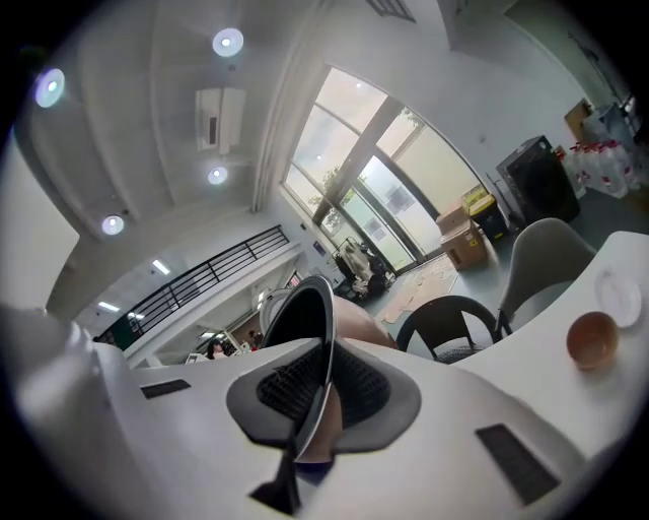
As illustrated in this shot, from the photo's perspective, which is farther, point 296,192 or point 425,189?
point 296,192

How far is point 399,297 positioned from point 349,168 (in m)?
3.059

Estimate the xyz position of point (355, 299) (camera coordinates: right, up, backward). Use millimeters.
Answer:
(920, -1050, -4793)

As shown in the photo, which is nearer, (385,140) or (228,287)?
(385,140)

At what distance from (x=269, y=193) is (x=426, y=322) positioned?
6.240 m

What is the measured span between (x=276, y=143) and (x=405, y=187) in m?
3.824

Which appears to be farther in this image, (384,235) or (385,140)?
(384,235)

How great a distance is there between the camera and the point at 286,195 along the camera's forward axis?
499.3 centimetres

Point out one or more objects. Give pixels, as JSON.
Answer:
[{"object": "small brown bowl", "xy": [590, 338]}]

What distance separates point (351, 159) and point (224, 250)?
4784mm

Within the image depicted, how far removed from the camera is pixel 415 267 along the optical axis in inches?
133.14

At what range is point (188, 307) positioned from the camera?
11.109ft

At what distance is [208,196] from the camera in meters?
4.444

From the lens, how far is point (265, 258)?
492.5 centimetres

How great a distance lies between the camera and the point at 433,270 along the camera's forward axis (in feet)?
8.384

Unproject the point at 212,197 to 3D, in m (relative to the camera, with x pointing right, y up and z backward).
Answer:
(-4.162, 2.504, -4.594)

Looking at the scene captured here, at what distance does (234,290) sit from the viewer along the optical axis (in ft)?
13.802

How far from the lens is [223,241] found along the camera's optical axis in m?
4.838
